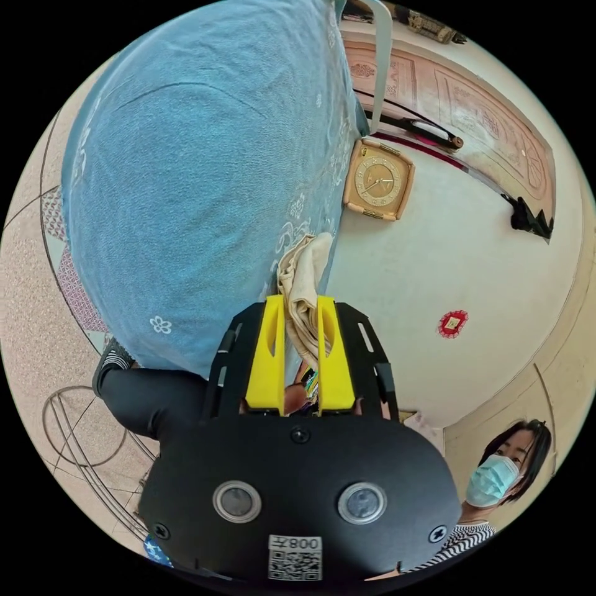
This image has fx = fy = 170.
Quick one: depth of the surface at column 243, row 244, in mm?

168 millimeters, roughly.

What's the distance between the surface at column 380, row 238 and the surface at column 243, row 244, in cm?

Close to 110.1 centimeters.

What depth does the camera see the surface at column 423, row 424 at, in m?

1.881 meters, roughly.

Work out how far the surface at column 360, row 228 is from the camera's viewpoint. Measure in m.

Maybe 1.032 meters.

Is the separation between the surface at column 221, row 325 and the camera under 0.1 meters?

No

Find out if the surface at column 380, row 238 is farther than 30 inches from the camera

Yes

